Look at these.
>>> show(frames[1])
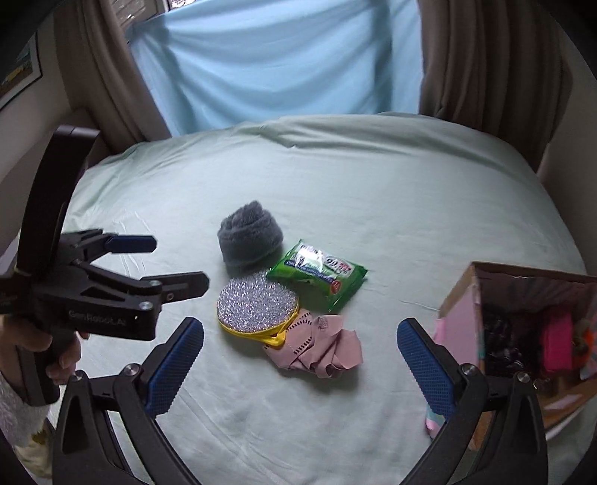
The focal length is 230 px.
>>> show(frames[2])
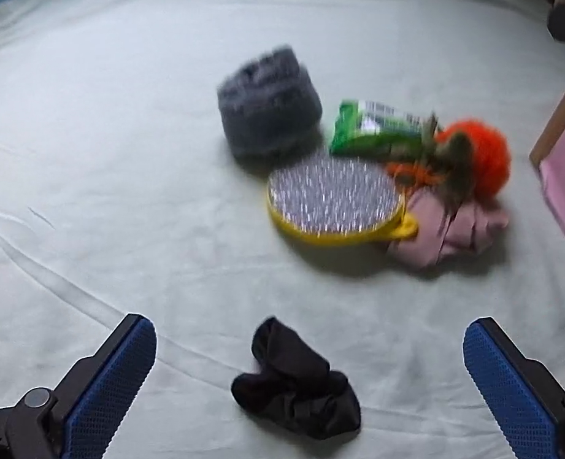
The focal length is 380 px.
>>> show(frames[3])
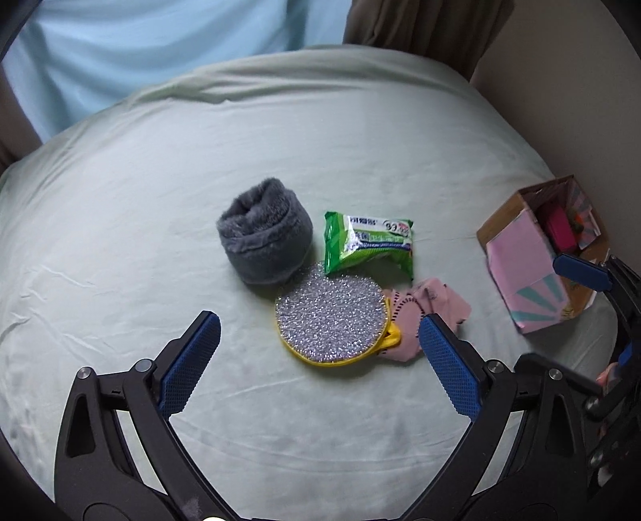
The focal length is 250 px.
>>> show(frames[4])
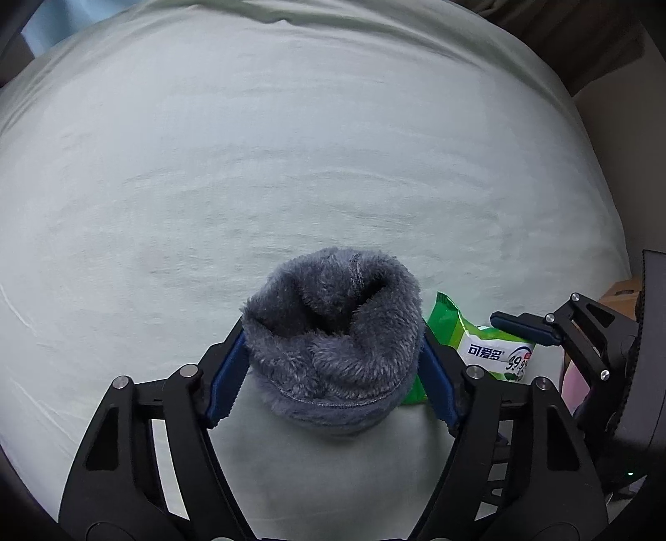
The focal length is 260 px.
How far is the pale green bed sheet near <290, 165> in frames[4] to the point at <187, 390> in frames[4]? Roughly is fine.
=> About 14cm
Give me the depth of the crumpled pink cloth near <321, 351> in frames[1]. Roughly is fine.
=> About 21cm
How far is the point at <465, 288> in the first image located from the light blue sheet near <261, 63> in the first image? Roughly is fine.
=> About 96cm
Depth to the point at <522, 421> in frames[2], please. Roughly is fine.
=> About 7cm
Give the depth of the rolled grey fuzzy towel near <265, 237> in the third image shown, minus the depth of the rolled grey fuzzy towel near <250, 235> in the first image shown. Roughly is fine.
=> -9cm
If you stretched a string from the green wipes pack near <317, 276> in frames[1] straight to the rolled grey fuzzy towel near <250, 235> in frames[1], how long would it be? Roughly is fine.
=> About 10cm
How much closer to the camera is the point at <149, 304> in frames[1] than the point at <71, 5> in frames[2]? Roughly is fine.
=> 39cm
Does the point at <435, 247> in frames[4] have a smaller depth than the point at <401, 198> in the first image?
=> Yes
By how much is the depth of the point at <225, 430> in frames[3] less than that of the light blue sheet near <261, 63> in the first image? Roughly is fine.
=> 48cm
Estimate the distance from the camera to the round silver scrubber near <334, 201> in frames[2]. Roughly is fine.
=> About 27cm
